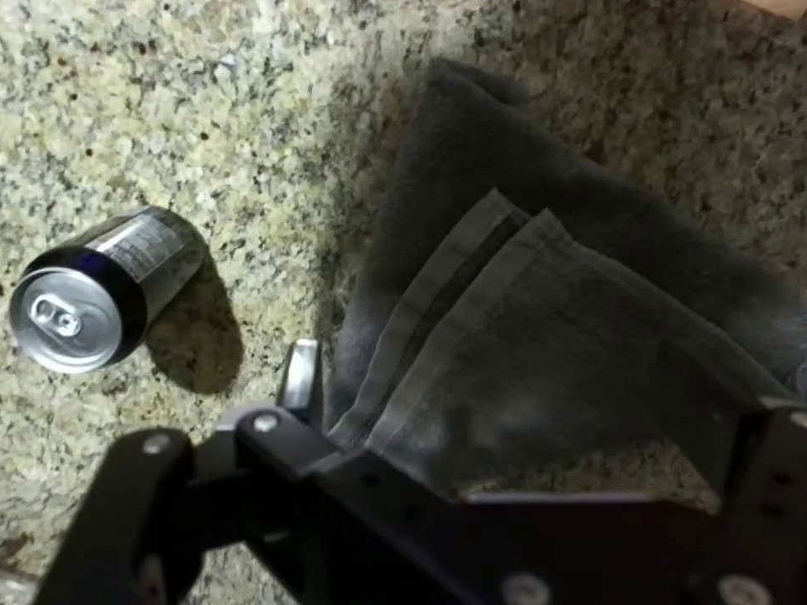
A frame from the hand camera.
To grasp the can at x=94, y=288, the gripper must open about 5.7 cm.
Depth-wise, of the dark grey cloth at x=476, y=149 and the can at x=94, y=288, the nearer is the can.
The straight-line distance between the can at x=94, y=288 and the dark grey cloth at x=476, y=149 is 21.9 cm.
